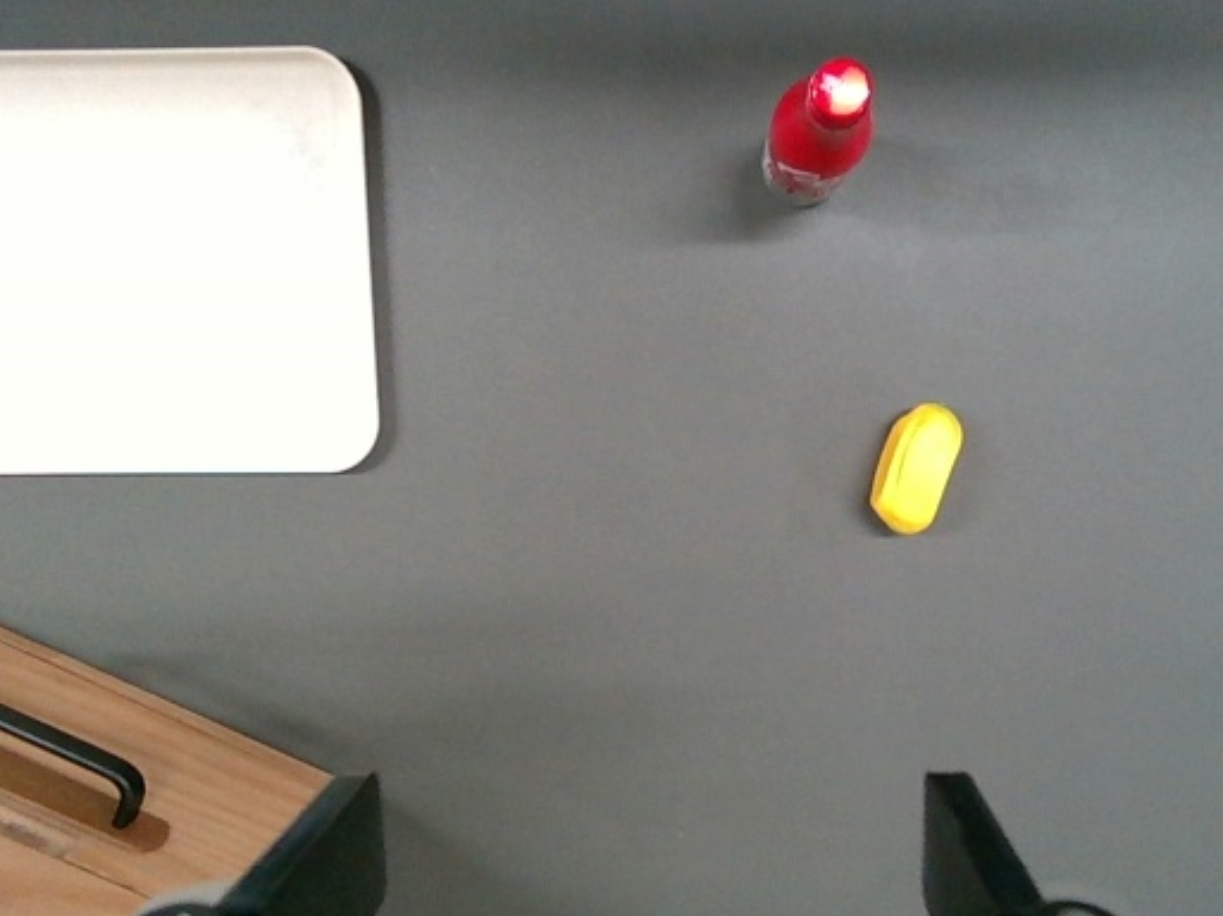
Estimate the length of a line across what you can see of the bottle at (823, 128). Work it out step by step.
Physical size ≈ 5.0 cm
Edge pixels: (776, 105), (866, 150)
Apparent size = √((866 − 776)² + (150 − 105)²) = 101 px
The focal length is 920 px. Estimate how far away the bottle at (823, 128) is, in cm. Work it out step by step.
Distance from the camera = focal length × physical size ÷ apparent size = 920 × 5.0 ÷ 101 = 45.5 cm
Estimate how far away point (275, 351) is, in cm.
59.0
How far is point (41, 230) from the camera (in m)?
0.579
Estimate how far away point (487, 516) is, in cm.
60.5
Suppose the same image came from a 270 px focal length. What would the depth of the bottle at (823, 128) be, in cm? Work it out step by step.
Distance from the camera = focal length × physical size ÷ apparent size = 270 × 5.0 ÷ 101 = 13.4 cm
